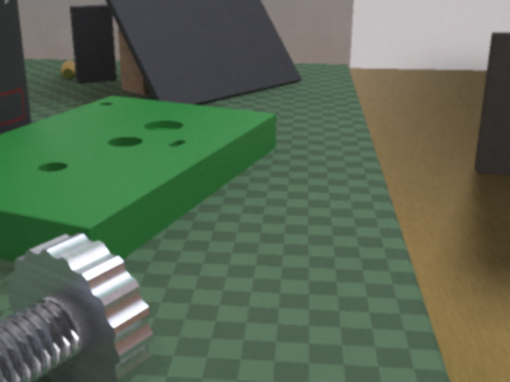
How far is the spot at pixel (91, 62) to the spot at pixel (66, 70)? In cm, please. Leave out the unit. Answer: 3.0
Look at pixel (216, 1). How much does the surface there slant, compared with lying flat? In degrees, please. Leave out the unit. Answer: 52
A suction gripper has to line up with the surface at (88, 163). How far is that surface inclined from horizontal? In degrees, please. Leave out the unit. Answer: 0
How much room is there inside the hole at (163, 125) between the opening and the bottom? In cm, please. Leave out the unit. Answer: 0.5
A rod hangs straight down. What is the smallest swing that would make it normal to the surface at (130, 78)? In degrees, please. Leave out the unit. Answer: 90
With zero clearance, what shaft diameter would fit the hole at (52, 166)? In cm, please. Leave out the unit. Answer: 1.4
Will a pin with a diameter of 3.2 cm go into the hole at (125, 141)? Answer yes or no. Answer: No.
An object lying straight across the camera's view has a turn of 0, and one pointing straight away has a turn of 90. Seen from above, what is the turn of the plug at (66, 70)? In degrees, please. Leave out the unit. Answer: 78
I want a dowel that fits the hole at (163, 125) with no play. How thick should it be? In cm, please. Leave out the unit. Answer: 2.4
